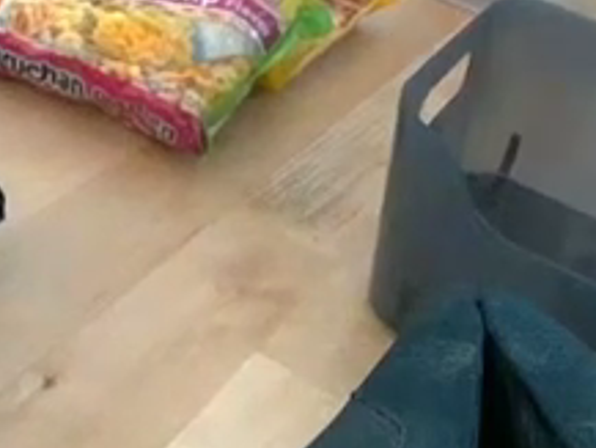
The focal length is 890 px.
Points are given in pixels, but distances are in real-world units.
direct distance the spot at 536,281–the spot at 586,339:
0.9 inches
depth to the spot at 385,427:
2.8 inches
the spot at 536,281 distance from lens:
10.0 inches
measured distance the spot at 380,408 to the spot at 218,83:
11.4 inches
